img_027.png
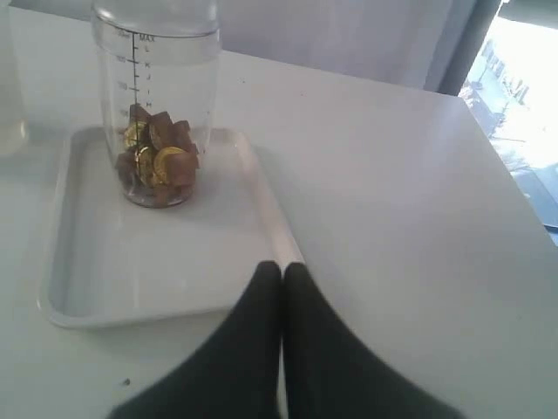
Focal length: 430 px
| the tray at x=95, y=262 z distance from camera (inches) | 12.8 |
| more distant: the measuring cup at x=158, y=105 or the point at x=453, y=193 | point at x=453, y=193 |
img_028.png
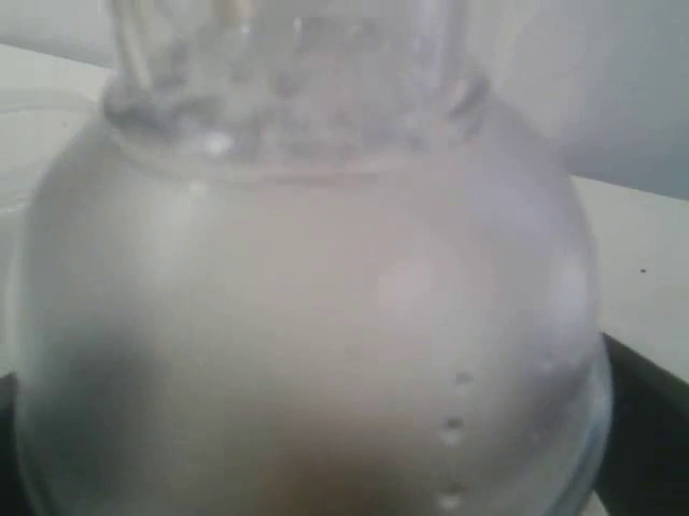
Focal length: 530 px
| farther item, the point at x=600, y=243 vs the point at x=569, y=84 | point at x=569, y=84 |
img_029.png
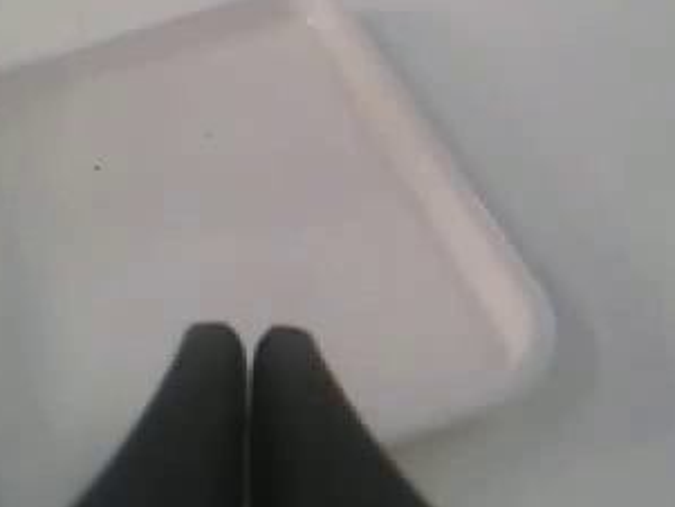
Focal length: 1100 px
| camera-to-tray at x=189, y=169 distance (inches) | 16.6 |
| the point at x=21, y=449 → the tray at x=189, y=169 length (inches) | 5.1 |
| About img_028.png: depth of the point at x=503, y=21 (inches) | 18.8 |
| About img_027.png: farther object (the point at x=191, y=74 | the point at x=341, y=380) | point at x=191, y=74 |
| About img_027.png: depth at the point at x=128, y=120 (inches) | 12.4 |
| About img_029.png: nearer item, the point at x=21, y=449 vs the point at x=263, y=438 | point at x=263, y=438 |
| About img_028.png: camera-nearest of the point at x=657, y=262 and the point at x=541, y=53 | point at x=657, y=262 |
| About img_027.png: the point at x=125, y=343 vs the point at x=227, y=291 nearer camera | point at x=125, y=343 |
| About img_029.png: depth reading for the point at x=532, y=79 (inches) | 17.3 |
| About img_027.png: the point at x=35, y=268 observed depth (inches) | 12.4 |
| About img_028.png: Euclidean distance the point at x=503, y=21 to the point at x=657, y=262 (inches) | 9.9 |
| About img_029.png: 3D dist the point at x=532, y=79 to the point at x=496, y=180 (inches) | 2.3 |
